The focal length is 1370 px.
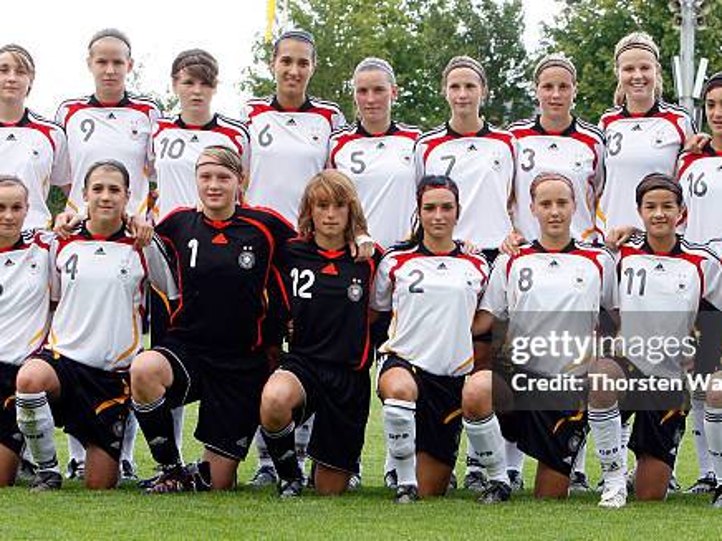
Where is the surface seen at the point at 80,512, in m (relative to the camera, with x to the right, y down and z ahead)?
(-1.15, 0.99, 5.68)

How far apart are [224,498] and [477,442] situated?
45.6 inches

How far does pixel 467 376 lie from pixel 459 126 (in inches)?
55.3

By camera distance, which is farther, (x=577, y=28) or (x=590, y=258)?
(x=577, y=28)

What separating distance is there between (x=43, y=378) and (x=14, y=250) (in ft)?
2.31

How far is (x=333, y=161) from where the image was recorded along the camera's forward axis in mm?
7046

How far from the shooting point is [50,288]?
21.6 ft

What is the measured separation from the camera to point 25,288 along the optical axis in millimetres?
6498

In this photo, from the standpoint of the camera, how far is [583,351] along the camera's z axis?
248 inches

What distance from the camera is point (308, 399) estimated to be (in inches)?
246

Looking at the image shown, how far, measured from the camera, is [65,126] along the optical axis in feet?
23.7

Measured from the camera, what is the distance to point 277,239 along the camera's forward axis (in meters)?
6.51

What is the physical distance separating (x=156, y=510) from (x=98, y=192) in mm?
1545

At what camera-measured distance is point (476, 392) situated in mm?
6031

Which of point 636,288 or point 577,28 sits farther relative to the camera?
point 577,28

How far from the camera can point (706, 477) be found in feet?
22.8

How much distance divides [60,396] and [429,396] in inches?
66.6

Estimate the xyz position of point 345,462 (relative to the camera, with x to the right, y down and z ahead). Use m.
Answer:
(-0.07, 0.89, 6.36)

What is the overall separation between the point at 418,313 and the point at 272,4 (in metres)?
19.5

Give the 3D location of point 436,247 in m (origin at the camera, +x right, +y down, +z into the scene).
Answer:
(0.35, -0.11, 6.36)
